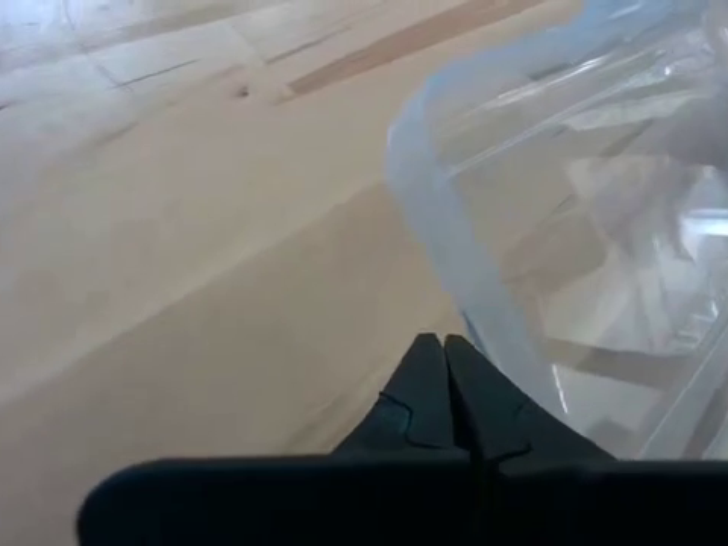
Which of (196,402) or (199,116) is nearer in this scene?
(196,402)

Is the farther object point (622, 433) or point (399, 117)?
point (399, 117)

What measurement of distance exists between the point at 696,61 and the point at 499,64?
0.546 ft

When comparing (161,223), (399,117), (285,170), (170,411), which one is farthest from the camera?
(399,117)

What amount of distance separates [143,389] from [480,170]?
14.5cm

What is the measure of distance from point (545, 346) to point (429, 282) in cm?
4.8

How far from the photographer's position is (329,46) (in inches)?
8.33

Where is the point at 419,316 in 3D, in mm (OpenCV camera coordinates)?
(19, 14, 163)

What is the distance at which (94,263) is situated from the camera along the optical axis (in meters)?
0.144

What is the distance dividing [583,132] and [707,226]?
0.078 m

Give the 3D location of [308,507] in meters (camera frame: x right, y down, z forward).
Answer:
(-0.004, 0.017, 0.035)

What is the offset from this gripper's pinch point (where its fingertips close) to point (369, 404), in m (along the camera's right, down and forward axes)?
(-0.018, 0.019, 0.037)

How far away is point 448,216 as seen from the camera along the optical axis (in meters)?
0.186

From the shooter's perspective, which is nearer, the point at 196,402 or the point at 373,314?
the point at 196,402

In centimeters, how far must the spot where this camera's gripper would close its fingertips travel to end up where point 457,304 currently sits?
6.4

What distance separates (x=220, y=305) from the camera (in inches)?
5.80

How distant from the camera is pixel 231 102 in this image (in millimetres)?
183

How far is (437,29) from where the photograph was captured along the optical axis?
0.786 feet

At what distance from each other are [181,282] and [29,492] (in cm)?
6.1

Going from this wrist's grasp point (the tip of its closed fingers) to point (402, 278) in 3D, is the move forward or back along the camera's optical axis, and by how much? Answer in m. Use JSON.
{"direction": "forward", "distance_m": 0.060}

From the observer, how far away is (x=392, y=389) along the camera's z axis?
0.079 m

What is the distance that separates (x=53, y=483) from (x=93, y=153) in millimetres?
96

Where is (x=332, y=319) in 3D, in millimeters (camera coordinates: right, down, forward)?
(-9, 14, 154)

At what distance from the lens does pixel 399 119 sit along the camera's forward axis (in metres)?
0.203

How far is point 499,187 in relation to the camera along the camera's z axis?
7.84 inches

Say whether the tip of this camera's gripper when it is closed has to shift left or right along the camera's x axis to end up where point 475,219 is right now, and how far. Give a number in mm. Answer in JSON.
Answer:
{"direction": "right", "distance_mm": 24}

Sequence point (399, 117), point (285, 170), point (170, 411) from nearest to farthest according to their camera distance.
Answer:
point (170, 411) < point (285, 170) < point (399, 117)
